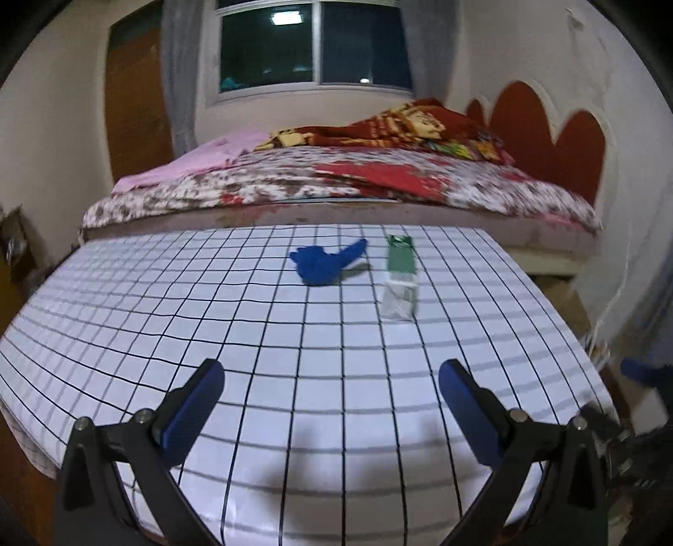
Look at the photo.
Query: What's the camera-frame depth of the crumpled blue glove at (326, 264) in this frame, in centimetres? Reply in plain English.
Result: Looks like 34.5 centimeters.
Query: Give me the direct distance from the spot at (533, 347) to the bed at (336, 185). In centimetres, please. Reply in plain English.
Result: About 50.5 centimeters apart.
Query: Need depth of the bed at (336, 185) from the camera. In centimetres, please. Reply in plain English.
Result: 56.0 centimeters from the camera.
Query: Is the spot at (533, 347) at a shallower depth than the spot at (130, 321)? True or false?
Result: True
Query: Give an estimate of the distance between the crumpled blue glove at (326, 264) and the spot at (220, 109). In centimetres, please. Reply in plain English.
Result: That's roughly 200.0 centimeters.
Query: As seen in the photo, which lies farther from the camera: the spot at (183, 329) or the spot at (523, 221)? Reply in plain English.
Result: The spot at (523, 221), it's more distant.
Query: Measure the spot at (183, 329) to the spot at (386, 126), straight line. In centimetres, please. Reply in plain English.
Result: About 156.9 centimeters apart.
